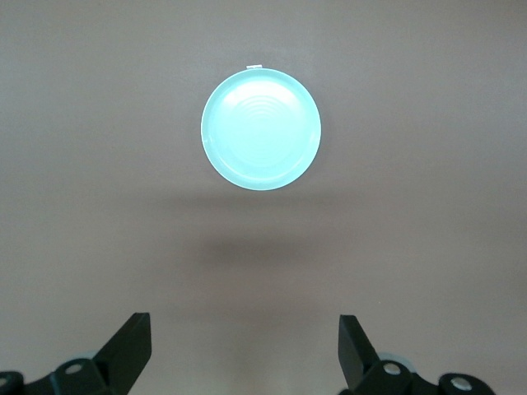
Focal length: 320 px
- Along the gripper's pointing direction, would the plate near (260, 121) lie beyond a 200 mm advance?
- Yes
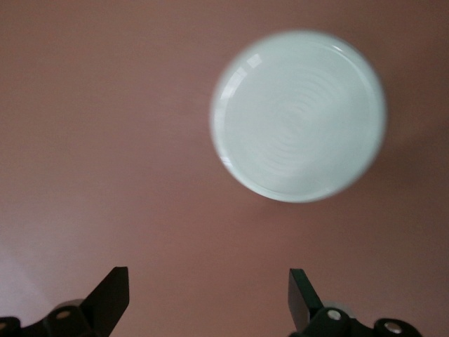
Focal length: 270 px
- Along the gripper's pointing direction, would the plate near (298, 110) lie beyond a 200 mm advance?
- No
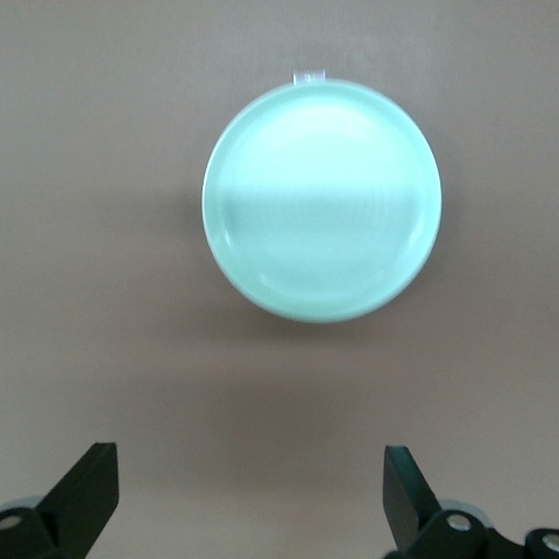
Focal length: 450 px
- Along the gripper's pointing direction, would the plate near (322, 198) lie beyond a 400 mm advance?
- No
